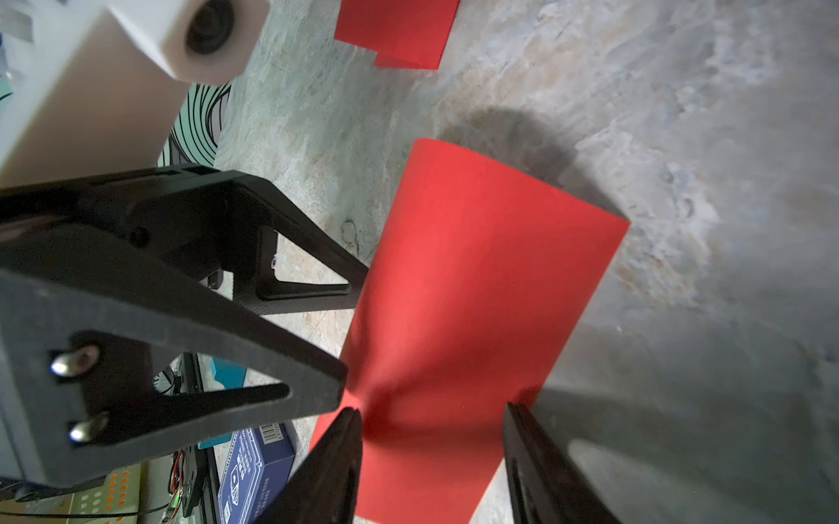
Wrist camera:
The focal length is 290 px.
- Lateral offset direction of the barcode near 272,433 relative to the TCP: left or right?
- My answer: left.
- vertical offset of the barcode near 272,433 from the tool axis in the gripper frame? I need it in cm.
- It's 10.3 cm down in the gripper's frame.
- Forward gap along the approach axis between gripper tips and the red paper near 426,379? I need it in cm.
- Around 0.5 cm forward.
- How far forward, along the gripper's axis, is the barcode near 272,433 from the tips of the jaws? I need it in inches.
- About 2.6 in.
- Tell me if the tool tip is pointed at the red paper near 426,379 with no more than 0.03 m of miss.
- yes
